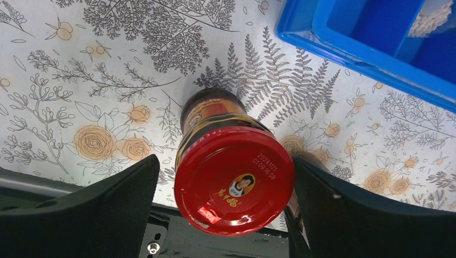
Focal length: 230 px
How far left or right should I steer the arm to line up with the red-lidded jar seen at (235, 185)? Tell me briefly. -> Something like 0.5 centimeters right.
